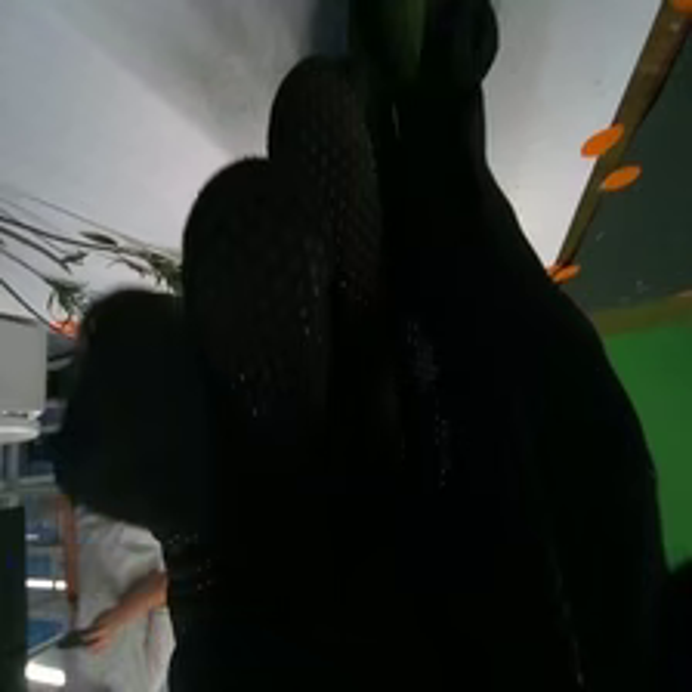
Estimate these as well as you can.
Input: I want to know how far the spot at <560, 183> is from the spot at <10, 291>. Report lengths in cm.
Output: 27.2cm.
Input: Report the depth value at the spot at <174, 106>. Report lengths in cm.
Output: 10.2cm.
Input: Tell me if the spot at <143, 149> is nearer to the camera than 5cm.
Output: Nope.
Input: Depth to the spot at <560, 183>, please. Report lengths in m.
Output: 0.148m.
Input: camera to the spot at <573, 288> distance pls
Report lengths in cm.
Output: 26.5cm.
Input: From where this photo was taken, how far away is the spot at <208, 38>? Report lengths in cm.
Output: 8.7cm.
